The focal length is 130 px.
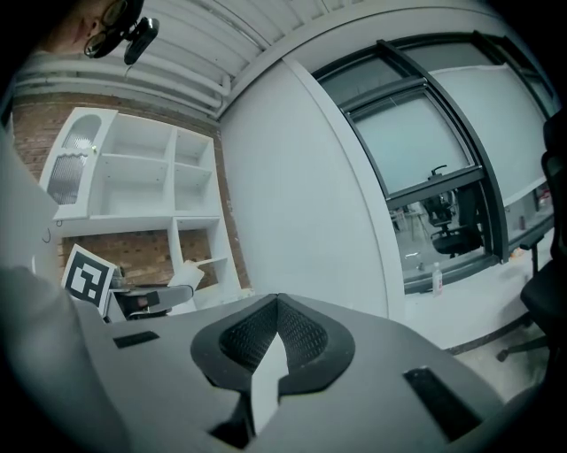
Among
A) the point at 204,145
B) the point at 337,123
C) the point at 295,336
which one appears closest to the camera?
the point at 295,336

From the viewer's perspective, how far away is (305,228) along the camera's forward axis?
797 mm

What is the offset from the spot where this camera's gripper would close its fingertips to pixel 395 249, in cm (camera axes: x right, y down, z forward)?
(54.6, 6.1, 42.2)

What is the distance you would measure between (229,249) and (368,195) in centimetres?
81.4

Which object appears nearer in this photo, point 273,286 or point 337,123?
point 337,123

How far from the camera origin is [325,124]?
0.677 m

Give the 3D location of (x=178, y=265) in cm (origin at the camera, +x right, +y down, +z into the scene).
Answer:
(-51.5, 19.6, 55.2)

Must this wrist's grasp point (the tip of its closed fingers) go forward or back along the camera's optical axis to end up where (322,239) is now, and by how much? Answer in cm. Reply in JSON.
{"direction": "forward", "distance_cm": 63.6}

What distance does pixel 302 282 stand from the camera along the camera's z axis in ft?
2.702

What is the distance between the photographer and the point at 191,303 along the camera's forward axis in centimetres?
50.6

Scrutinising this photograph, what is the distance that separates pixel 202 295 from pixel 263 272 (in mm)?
466

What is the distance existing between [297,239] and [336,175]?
17.24 inches

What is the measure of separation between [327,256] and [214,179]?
0.849m

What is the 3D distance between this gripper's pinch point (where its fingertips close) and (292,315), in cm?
3.1

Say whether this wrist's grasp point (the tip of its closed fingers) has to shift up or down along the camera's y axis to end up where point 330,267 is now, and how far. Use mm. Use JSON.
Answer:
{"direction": "down", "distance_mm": 183}

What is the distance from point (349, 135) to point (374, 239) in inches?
22.40

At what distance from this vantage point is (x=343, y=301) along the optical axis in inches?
26.85

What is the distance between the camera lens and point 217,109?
102.3cm

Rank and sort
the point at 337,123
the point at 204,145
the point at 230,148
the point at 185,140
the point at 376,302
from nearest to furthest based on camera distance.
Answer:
the point at 376,302 < the point at 337,123 < the point at 185,140 < the point at 204,145 < the point at 230,148

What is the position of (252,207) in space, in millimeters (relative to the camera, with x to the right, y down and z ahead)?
(-243, -147, 1036)

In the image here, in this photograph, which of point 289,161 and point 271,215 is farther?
point 271,215

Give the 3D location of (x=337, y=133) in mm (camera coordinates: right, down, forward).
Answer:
(307, -530, 644)

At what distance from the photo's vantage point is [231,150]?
3.830 feet

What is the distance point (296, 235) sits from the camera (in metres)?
0.833

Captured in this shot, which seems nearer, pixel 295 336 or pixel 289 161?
pixel 295 336

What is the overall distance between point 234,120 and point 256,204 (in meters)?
0.999

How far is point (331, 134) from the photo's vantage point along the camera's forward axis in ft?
2.190
